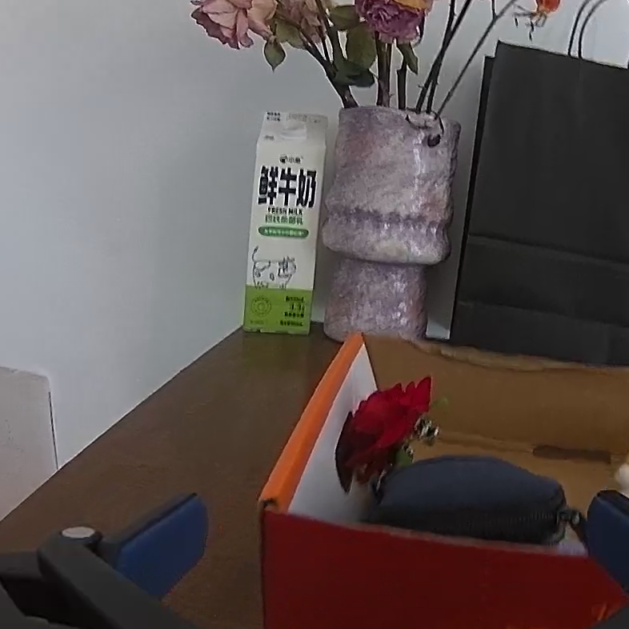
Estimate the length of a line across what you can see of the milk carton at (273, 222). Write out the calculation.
Real size ≈ 7.1 cm
Endpoints: (250, 220), (318, 226)
Size in pixels = √((318 − 250)² + (226 − 220)²) = 68 px
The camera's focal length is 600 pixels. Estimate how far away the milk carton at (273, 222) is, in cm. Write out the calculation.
Distance from the camera = focal length × real size ÷ size in pixels = 600 × 7.1 ÷ 68 = 62.6 cm
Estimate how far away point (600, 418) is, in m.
0.409
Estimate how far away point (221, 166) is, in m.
0.690
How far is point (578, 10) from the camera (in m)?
0.591
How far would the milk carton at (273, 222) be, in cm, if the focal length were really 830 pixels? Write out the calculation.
Distance from the camera = focal length × real size ÷ size in pixels = 830 × 7.1 ÷ 68 = 86.7 cm
